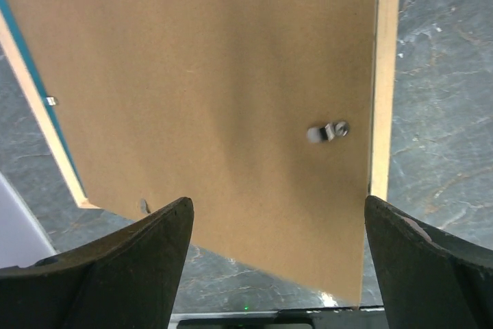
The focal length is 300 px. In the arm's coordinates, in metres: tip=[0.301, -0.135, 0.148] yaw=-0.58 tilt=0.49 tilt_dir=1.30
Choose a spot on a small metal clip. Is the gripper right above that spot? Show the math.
Small metal clip: pixel (335, 129)
Going straight down, the gripper lands at: (286, 175)
Gap right in the picture ≈ 0.026 m
Gap up in the picture ≈ 0.033 m
Picture right, in the arm's axes = (cos(yaw), sin(yaw)) = (cos(-0.58), sin(-0.58)) = (0.836, -0.548)
Picture up, in the arm's axes = (-sin(yaw), cos(yaw)) = (0.548, 0.836)
Move = gap right * picture right + gap up * picture up = 0.026 * (0.836, -0.548) + 0.033 * (0.548, 0.836) = (0.040, 0.013) m
Target = tip + move = (0.301, -0.135) + (0.040, 0.013) = (0.341, -0.122) m
Length of the move = sqrt(0.040^2 + 0.013^2) = 0.042 m
Lined up (within 0.02 m)? 0.042 >= 0.02, so no
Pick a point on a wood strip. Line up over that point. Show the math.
Wood strip: pixel (13, 55)
Going straight down, the gripper lands at: (286, 175)
Gap right in the picture ≈ -0.262 m
Gap up in the picture ≈ 0.062 m
Picture right, in the arm's axes = (cos(yaw), sin(yaw)) = (cos(-0.58), sin(-0.58)) = (0.836, -0.548)
Picture up, in the arm's axes = (-sin(yaw), cos(yaw)) = (0.548, 0.836)
Move = gap right * picture right + gap up * picture up = -0.262 * (0.836, -0.548) + 0.062 * (0.548, 0.836) = (-0.185, 0.195) m
Target = tip + move = (0.301, -0.135) + (-0.185, 0.195) = (0.116, 0.060) m
Length of the move = sqrt((-0.185)^2 + 0.195^2) = 0.269 m
Lined up before moving (within 0.02 m)? 0.269 >= 0.02, so no
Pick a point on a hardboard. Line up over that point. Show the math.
Hardboard: pixel (192, 83)
Going straight down, the gripper lands at: (286, 175)
Gap right in the picture ≈ -0.063 m
Gap up in the picture ≈ 0.050 m
Picture right, in the arm's axes = (cos(yaw), sin(yaw)) = (cos(-0.58), sin(-0.58)) = (0.836, -0.548)
Picture up, in the arm's axes = (-sin(yaw), cos(yaw)) = (0.548, 0.836)
Move = gap right * picture right + gap up * picture up = -0.063 * (0.836, -0.548) + 0.050 * (0.548, 0.836) = (-0.025, 0.076) m
Target = tip + move = (0.301, -0.135) + (-0.025, 0.076) = (0.276, -0.059) m
Length of the move = sqrt((-0.025)^2 + 0.076^2) = 0.080 m
Lined up before moving (within 0.02 m)? 0.080 >= 0.02, so no
